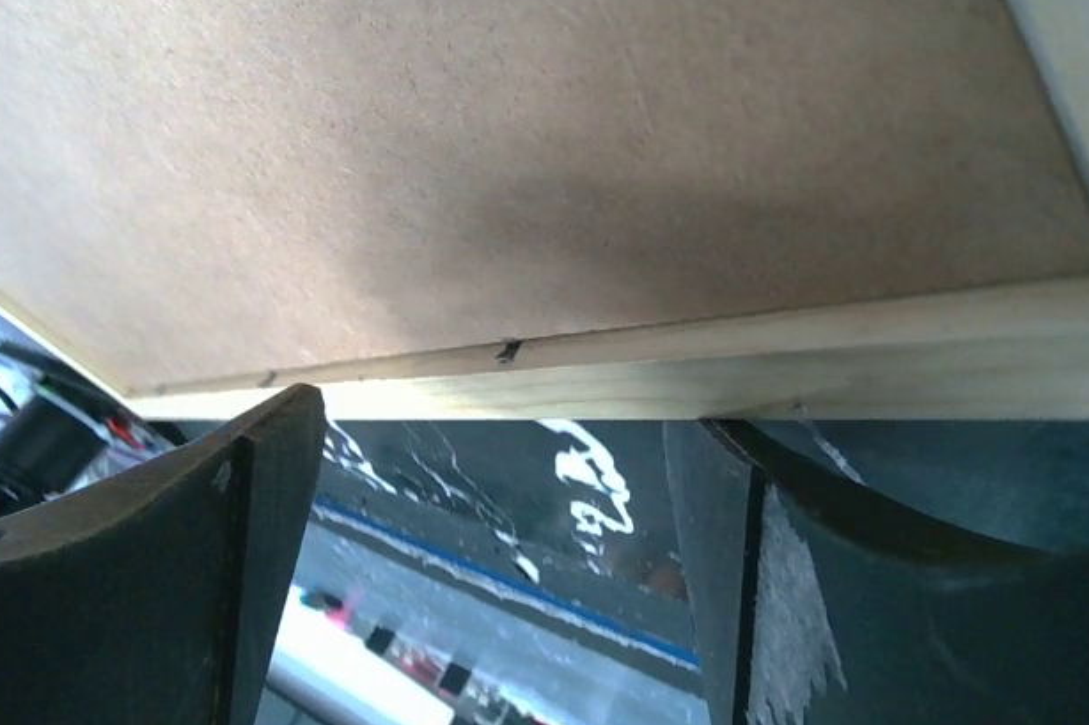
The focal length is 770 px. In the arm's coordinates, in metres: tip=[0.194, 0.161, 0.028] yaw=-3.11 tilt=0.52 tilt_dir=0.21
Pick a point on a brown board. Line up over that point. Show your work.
Brown board: pixel (300, 121)
Spot straight below the gripper: (508, 371)
Offset right in the picture ≈ -0.045 m
Offset up in the picture ≈ 0.041 m
Picture right, in the arm's axes = (cos(yaw), sin(yaw)) = (cos(-3.11), sin(-3.11)) = (-1.000, -0.032)
Picture up, in the arm's axes = (-sin(yaw), cos(yaw)) = (0.032, -1.000)
Move = offset right · picture right + offset up · picture up = -0.045 · (-1.000, -0.032) + 0.041 · (0.032, -1.000) = (0.046, -0.040) m
New position = tip + move = (0.194, 0.161) + (0.046, -0.040) = (0.240, 0.121) m
Length of the move = √(0.046² + (-0.040)²) = 0.061 m
Lined up already (within 0.02 m)? 0.061 ≥ 0.02, so no
